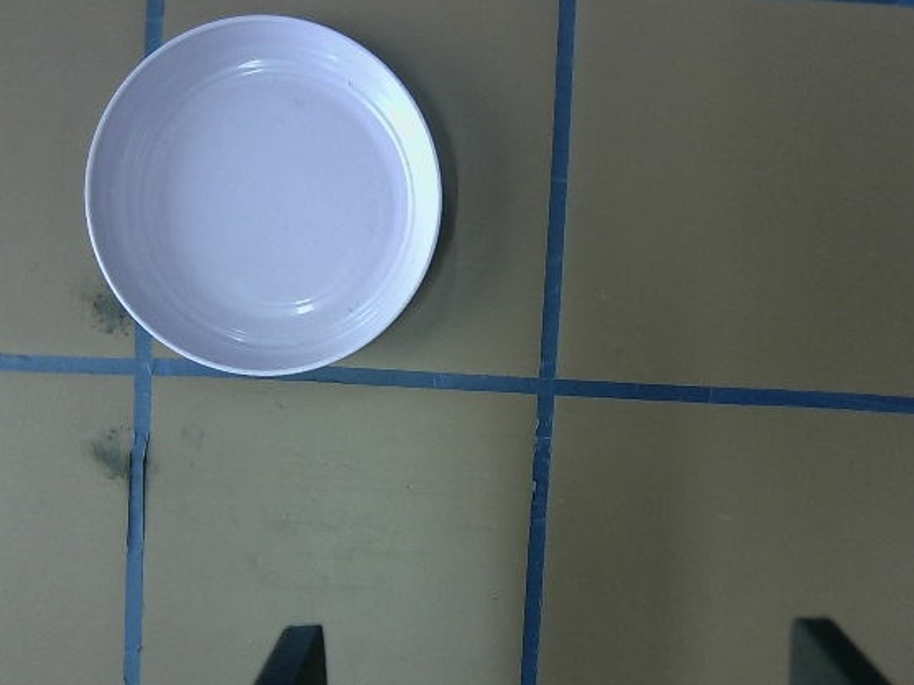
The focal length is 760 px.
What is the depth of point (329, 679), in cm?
46.0
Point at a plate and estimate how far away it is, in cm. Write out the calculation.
Position in the image: (263, 174)
Edges: (263, 15), (263, 373)
Size in the image = 373 - 15 = 358 px
Physical size ~ 19.8 cm
Depth = focal length * physical size / size in the image = 760 * 19.8 / 358 = 42.0 cm
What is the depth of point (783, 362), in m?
0.451
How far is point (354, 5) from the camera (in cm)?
44.3
